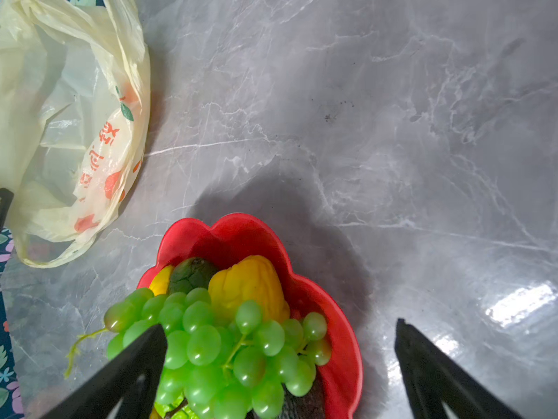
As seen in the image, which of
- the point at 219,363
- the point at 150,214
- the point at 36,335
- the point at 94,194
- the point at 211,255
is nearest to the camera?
the point at 219,363

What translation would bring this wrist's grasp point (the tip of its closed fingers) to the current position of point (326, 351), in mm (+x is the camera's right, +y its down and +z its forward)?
(36, 49, 79)

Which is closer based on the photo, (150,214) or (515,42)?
(515,42)

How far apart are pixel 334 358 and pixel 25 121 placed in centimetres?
49.1

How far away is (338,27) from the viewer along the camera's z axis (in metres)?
0.201

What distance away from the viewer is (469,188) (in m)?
0.159

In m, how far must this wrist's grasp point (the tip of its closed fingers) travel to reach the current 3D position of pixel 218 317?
0.083

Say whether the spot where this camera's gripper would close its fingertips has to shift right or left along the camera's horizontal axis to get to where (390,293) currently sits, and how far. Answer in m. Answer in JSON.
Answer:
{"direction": "right", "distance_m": 0.086}

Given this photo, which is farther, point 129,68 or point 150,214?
point 150,214

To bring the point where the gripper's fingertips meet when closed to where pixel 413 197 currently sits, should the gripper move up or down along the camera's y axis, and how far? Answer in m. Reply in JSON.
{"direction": "up", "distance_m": 0.057}

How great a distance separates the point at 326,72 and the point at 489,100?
12.0 centimetres

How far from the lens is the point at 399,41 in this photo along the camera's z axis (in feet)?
0.586

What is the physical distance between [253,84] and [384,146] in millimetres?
148

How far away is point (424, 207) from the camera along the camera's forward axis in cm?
17.2

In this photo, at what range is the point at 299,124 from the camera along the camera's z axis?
0.720ft

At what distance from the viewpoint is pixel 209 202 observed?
0.276 metres

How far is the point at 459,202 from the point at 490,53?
0.094m

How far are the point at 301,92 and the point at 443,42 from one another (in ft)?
0.363

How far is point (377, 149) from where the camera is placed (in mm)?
187

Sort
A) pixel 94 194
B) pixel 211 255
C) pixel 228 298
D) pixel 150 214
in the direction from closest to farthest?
pixel 228 298, pixel 211 255, pixel 94 194, pixel 150 214

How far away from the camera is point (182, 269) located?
0.220m

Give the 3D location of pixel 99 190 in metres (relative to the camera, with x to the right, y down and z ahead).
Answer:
(-0.225, -0.023, 0.294)

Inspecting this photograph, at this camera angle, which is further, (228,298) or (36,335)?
(36,335)

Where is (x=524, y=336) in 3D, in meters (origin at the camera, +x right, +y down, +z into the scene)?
(0.151, 0.073, 0.147)

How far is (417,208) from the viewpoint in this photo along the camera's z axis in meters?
0.174

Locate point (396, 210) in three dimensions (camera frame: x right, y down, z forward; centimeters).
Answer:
(9.0, 0.1, 18.0)

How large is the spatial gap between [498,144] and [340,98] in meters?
0.114
